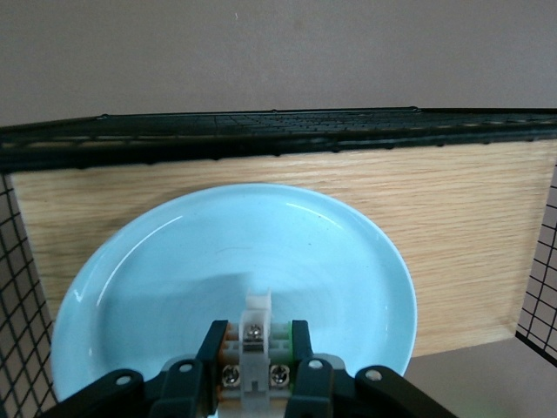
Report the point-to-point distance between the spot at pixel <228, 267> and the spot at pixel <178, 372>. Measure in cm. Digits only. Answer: 6.3
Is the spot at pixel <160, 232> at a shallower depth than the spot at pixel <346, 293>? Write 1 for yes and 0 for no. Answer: 1
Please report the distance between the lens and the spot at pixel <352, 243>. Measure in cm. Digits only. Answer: 17.6
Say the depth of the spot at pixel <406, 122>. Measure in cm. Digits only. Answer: 20.7
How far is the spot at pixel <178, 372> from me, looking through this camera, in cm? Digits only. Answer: 11.4
